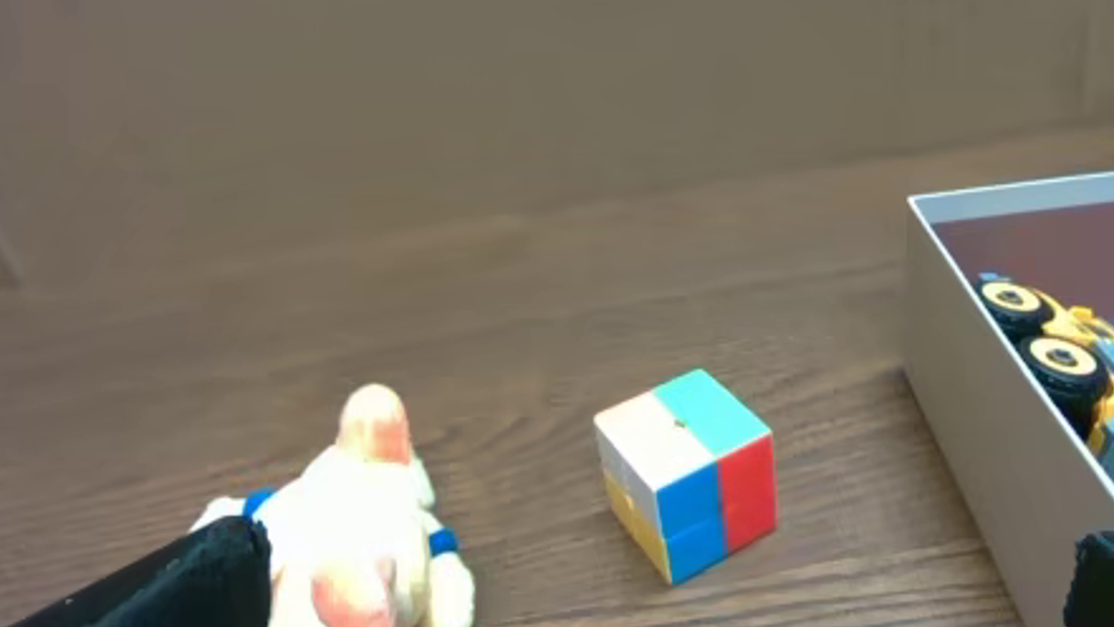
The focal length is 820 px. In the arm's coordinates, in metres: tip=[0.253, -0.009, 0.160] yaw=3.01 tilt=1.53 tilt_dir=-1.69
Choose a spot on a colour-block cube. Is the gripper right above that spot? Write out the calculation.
Colour-block cube: at (685, 443)
Going straight down, the gripper lands: below the image
Error right in the image ≈ -0.008 m
Error up in the image ≈ 0.158 m
Image right, in the arm's axes = (cos(yaw), sin(yaw)) = (cos(3.01), sin(3.01)) = (-0.991, 0.131)
Image up, in the arm's axes = (-sin(yaw), cos(yaw)) = (-0.131, -0.991)
Move = error right × image right + error up × image up = -0.008 × (-0.991, 0.131) + 0.158 × (-0.131, -0.991) = (-0.013, -0.158) m
New position = tip + move = (0.253, -0.009) + (-0.013, -0.158) = (0.240, -0.167) m
Length of the move = √((-0.013)² + (-0.158)²) = 0.159 m
Lined up (within 0.02 m)? 0.159 ≥ 0.02, so no
